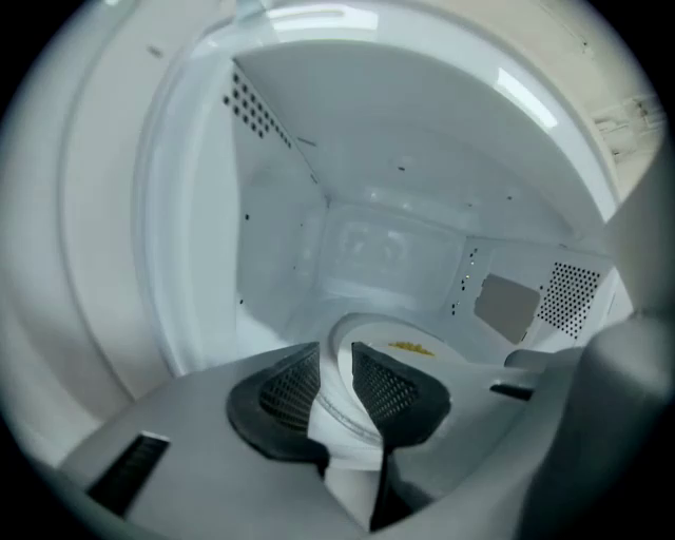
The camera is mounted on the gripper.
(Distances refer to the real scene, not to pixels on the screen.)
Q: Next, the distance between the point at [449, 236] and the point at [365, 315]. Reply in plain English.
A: Best guess: 22.0 centimeters.
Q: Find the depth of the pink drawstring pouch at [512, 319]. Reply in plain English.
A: I can't see the pink drawstring pouch here.
